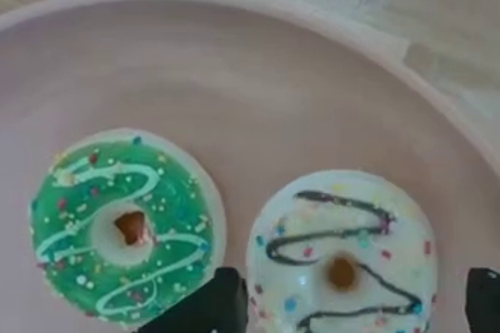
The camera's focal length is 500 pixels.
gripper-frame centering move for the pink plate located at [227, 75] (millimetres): left by 31, up by 43
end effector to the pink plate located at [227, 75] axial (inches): 1
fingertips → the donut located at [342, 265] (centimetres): 1
